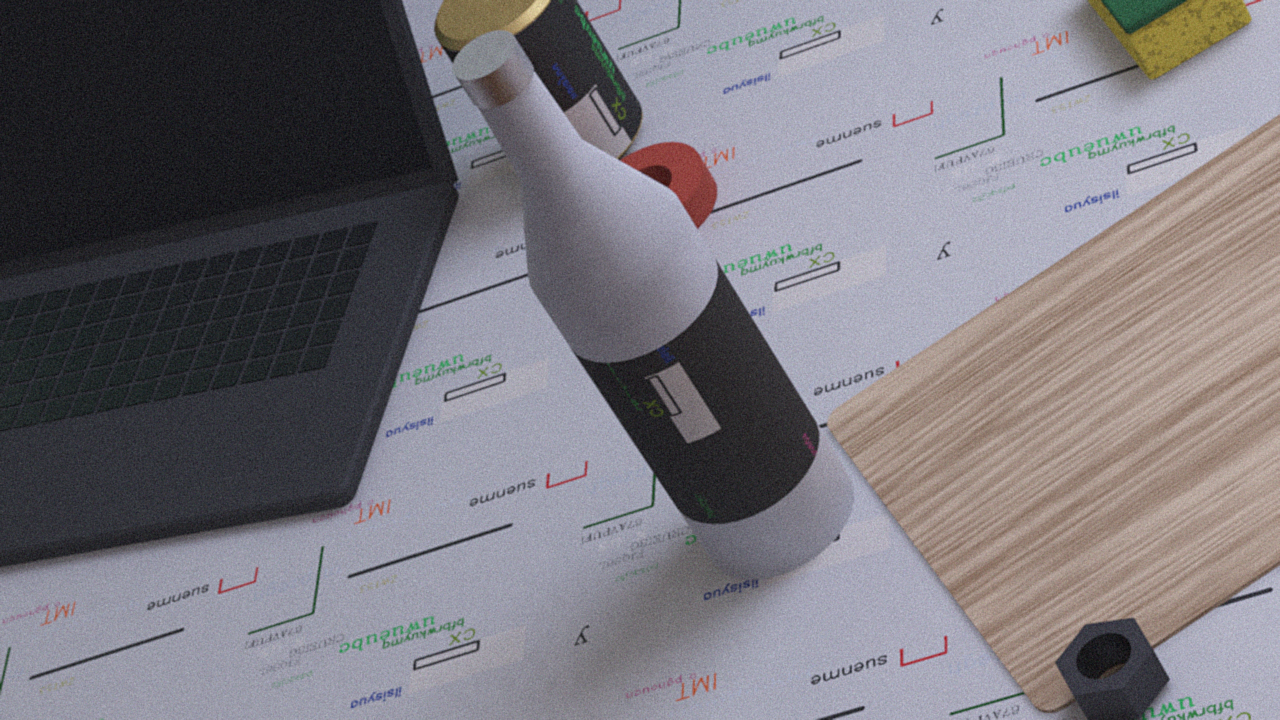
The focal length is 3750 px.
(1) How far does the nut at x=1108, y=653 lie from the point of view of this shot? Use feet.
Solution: 5.2 feet from the camera.
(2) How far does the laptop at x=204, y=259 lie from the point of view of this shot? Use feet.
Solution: 6.9 feet from the camera.
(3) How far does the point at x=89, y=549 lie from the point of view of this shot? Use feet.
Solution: 6.5 feet from the camera.
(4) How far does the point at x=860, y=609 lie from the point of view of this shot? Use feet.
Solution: 5.6 feet from the camera.
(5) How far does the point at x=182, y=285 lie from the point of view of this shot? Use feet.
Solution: 6.9 feet from the camera.
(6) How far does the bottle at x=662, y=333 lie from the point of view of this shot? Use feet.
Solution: 5.4 feet from the camera.
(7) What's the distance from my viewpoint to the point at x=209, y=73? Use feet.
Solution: That's 6.9 feet.
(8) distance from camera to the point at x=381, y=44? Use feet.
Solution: 6.7 feet from the camera.
